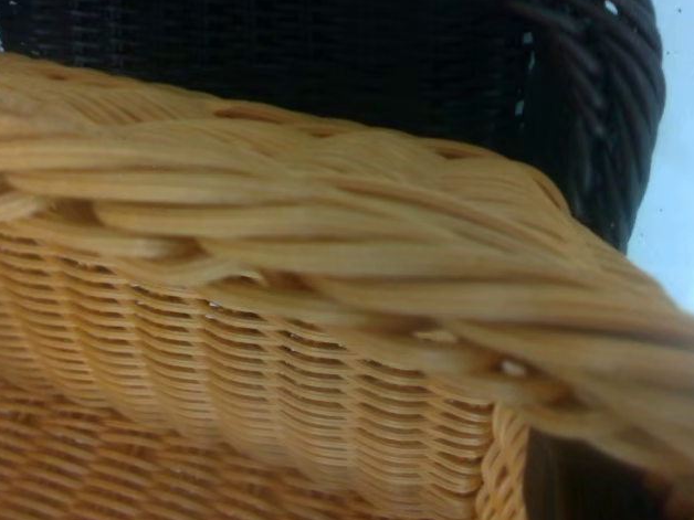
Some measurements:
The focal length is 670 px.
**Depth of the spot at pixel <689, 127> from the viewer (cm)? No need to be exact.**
roughly 26 centimeters

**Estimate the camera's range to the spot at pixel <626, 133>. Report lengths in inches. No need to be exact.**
roughly 5 inches

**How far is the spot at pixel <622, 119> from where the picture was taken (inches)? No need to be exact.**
roughly 5 inches

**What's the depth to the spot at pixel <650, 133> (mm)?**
roughly 131 millimeters

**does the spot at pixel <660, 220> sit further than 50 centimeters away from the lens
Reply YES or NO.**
NO

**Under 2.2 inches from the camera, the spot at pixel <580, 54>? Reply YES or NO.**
NO

